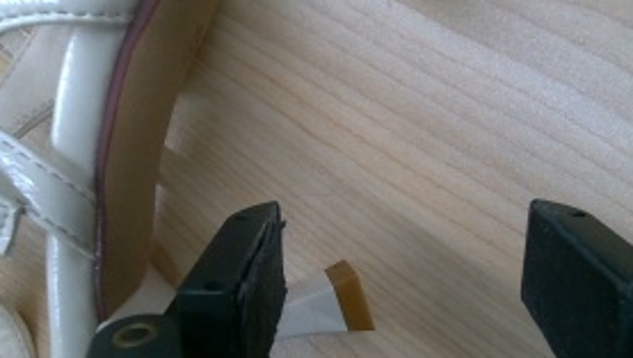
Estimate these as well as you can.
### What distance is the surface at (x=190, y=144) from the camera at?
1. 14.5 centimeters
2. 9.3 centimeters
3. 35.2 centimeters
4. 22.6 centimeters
1. 14.5 centimeters

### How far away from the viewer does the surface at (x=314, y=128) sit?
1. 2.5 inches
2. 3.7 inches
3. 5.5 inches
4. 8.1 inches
3. 5.5 inches

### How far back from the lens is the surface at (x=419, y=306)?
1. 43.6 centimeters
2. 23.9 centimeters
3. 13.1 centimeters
3. 13.1 centimeters

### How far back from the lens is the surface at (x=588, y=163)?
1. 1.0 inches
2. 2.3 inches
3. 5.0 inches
3. 5.0 inches

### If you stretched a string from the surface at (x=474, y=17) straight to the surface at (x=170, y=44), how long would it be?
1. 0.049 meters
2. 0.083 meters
2. 0.083 meters

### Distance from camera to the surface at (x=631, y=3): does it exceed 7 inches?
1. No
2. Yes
1. No

